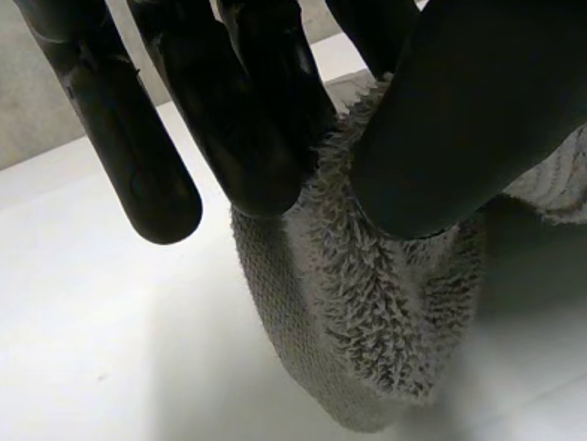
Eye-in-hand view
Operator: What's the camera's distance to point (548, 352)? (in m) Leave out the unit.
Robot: 0.170
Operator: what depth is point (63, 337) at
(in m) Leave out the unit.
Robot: 0.290
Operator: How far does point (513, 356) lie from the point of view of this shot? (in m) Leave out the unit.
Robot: 0.173
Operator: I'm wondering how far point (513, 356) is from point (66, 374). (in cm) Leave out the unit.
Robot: 18.8
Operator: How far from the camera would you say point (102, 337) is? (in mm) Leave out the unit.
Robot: 276
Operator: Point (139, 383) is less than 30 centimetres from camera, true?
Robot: yes
